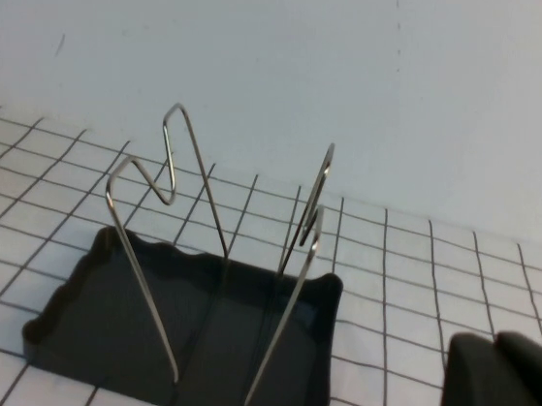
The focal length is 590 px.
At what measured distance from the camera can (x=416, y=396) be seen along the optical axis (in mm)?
438

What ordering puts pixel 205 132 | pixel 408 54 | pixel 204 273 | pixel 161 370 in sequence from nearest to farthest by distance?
pixel 161 370, pixel 204 273, pixel 408 54, pixel 205 132

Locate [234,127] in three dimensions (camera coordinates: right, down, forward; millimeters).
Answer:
(-39, -81, 629)

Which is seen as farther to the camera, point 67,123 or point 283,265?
point 67,123

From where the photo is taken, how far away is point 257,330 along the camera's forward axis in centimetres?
45.9

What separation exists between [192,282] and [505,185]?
1.137 feet

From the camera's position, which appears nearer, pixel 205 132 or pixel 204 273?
pixel 204 273

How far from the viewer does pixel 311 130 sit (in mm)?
617

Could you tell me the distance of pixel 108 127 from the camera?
654 millimetres

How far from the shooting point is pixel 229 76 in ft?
1.964

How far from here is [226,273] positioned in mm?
492

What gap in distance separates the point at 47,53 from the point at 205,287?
316mm

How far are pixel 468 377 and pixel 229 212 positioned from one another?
0.488 meters

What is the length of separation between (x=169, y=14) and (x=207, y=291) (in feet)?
0.906

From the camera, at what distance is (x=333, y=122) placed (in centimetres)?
60.9

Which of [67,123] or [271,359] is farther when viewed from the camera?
[67,123]

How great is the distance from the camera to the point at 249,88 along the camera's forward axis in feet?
1.978

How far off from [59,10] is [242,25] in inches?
7.31

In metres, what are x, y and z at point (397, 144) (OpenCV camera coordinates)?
(0.130, -0.060, 0.612)

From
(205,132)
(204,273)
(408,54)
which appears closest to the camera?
(204,273)

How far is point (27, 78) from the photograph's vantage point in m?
0.637

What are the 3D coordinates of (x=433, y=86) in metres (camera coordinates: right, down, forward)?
(0.156, -0.112, 0.575)

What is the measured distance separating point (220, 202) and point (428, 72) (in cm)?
23.6
